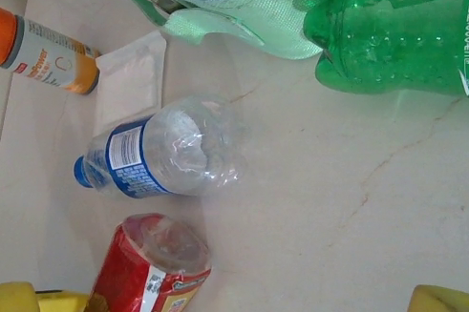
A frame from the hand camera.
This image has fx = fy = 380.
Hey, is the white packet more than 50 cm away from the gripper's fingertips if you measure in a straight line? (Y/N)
N.

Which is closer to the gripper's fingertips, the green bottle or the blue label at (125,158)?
The green bottle.

